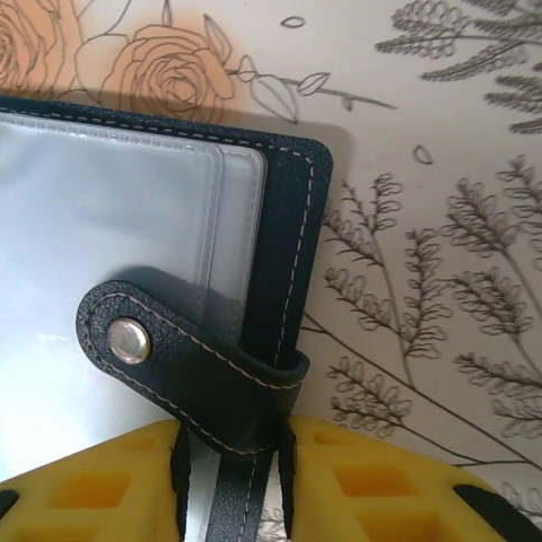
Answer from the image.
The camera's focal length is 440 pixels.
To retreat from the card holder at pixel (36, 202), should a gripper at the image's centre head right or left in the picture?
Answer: right
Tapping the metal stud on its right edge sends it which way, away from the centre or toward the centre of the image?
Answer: away from the centre
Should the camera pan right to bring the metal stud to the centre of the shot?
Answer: no
